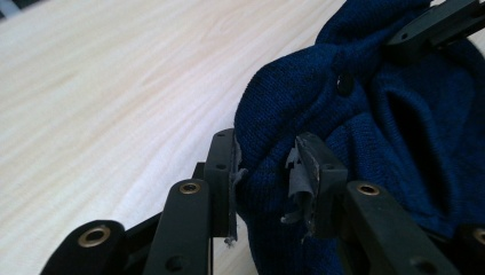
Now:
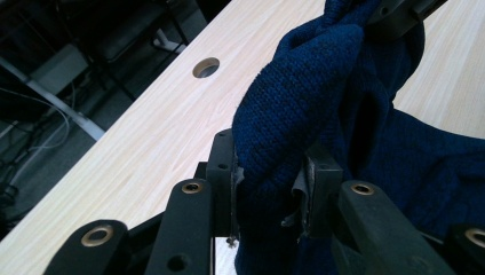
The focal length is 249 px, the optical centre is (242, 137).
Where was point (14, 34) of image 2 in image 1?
out of view
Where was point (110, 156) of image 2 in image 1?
[43, 39]
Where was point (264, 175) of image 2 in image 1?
moved
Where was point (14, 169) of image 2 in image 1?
out of view
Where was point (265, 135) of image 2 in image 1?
moved
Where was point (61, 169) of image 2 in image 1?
out of view
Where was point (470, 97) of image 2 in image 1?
out of view
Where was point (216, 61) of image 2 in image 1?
out of view
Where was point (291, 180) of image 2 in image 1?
moved
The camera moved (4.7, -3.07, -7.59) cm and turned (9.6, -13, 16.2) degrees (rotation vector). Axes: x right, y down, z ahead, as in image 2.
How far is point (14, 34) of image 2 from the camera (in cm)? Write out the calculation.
In image 1: out of view, so can't triangulate
Depth: about 135.1 cm
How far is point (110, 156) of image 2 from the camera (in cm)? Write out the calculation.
In image 1: (43, 39)
Lens distortion: small
Corrected for the turn = (43, 39) rotated by (-9.6, 13, -16.2) degrees = (116, 136)
Parallax in y = 136 - 156 = -20 px
Pixels from centre = 136 - 137 = -1 px
Depth = (focal length * move down - pixels from centre * move ahead) / parallax = (249 * (-3.07) - (-1) * (-7.59)) / (-20) = (-764.43 - 7.59) / (-20) = -772.02 / (-20) = 38.6 cm
